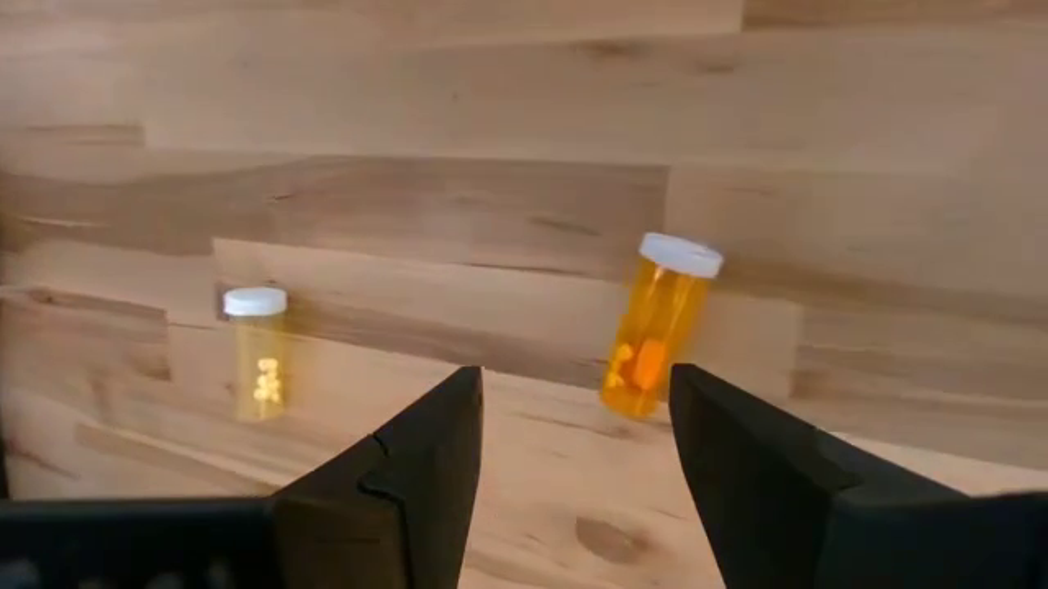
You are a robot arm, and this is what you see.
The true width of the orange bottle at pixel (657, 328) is 2.3 cm.
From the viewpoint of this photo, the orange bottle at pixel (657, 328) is 18.5 cm away.
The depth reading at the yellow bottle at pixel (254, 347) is 26.3 cm.
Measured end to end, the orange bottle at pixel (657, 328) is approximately 6.8 cm.
